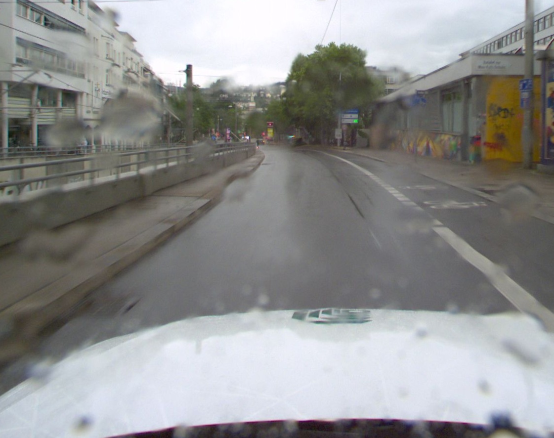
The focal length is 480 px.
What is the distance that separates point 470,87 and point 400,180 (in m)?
9.09

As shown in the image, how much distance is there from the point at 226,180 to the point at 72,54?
137 feet

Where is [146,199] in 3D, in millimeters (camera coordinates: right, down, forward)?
(-2732, -471, 10730)

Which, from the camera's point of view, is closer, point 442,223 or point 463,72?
point 442,223

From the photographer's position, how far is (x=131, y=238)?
6887mm

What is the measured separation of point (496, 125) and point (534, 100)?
9.16ft

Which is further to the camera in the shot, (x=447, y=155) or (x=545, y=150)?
(x=447, y=155)

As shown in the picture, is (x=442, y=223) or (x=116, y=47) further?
(x=116, y=47)

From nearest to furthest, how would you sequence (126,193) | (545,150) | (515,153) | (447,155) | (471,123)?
(126,193) < (545,150) < (515,153) < (471,123) < (447,155)

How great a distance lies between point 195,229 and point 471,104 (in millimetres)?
17003

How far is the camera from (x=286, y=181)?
15898 mm

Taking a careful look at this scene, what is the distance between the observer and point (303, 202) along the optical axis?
1070 cm

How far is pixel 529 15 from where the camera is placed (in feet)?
51.7

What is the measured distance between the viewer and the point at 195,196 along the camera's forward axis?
440 inches

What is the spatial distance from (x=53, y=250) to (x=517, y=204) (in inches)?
316

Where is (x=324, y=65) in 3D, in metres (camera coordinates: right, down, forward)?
(5.87, -18.25, 55.49)

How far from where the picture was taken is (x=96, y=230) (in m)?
7.38

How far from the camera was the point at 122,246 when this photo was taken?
21.0 ft

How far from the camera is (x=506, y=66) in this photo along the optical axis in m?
18.3

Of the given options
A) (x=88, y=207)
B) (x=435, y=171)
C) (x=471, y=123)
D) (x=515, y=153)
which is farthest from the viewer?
(x=471, y=123)

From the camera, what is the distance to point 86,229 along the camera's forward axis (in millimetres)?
7707

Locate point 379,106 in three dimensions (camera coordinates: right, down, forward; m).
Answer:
(12.84, -13.58, 56.92)

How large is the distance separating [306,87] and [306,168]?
3809 cm
